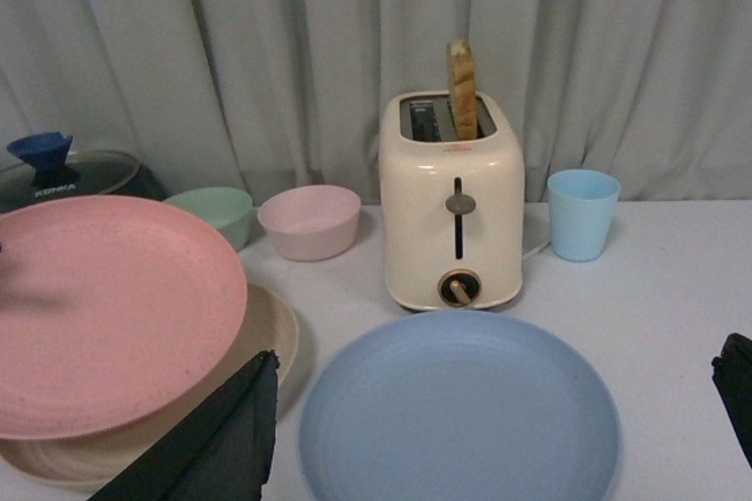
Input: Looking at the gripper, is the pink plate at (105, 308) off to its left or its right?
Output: Left
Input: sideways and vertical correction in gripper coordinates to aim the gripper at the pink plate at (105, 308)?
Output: 26.4 centimetres to the left; 19.1 centimetres down
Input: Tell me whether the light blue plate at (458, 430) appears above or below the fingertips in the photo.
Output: Below
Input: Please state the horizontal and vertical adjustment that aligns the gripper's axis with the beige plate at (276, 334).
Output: 15.0 centimetres to the left; 25.3 centimetres down
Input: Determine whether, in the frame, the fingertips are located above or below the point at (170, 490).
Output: Above
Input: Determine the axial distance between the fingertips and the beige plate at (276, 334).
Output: 29.9 centimetres
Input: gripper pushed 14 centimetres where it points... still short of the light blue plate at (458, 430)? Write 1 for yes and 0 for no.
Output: 1
